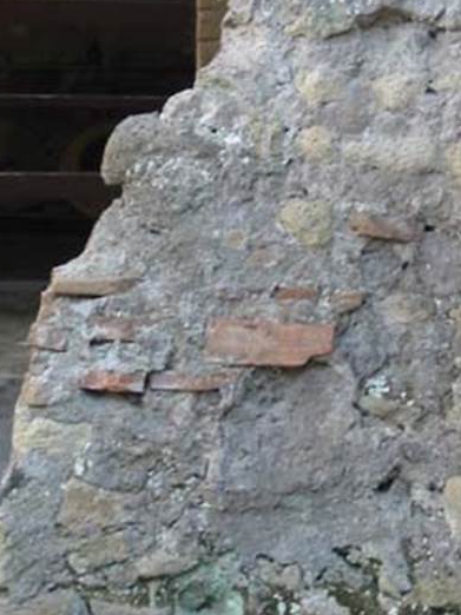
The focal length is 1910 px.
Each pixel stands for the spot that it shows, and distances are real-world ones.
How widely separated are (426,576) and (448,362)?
386 mm

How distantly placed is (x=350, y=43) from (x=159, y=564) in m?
1.02

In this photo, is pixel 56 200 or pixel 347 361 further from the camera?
pixel 56 200

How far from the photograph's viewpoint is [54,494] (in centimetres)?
348

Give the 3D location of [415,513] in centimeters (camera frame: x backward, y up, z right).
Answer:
(-346, -37, 33)

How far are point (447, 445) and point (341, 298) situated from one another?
328mm

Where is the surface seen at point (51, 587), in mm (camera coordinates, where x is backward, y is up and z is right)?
(-3474, -504, -323)

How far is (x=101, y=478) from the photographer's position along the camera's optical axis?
3.47 meters

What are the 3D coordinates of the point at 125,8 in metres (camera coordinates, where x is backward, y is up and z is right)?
(-10.40, 1.64, -0.58)

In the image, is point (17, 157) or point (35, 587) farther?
point (17, 157)

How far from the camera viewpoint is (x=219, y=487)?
345cm

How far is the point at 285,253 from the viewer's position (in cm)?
348

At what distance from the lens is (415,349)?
3.47m

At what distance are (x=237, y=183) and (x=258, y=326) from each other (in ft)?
0.88

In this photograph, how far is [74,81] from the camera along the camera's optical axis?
46.0ft

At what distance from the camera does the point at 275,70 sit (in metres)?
3.53

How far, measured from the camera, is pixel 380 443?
3459 millimetres

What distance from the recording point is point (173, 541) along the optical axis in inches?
136

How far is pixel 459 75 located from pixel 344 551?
2.92ft

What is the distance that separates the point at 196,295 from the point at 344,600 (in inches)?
24.0
